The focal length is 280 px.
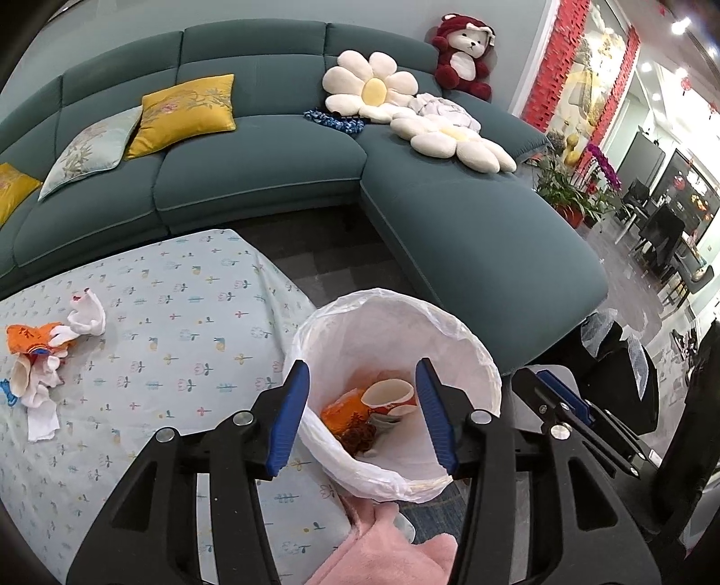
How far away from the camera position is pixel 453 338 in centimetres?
35.6

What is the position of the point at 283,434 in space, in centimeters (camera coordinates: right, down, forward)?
(-2.6, 4.8, 8.2)

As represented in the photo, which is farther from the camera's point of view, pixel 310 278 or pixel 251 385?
pixel 310 278

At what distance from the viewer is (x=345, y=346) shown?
39.4 cm

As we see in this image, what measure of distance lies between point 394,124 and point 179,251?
2.823 ft

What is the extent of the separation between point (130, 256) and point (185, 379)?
26.8 centimetres

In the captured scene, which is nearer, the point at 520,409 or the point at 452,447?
the point at 452,447

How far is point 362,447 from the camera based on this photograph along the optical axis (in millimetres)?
406

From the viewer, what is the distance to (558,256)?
641 mm

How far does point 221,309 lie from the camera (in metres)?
0.328

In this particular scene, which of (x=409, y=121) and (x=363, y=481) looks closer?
(x=363, y=481)

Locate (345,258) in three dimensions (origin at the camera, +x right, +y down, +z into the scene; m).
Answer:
(-0.060, -0.130, 1.056)

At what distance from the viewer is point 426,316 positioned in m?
0.361

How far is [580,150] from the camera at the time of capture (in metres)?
1.612

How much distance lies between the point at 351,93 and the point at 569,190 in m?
1.403

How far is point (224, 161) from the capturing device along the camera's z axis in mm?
675

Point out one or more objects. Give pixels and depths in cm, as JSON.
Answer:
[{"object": "paper cup", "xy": [386, 391], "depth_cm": 43.3}, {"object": "teal sectional sofa", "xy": [473, 224], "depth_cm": 62.6}, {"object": "orange wrapper", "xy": [341, 407], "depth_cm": 44.1}, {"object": "pale blue patterned cloth", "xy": [179, 341], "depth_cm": 28.8}, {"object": "white plastic bag", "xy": [468, 333], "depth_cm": 34.9}]

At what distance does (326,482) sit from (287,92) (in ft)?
4.403
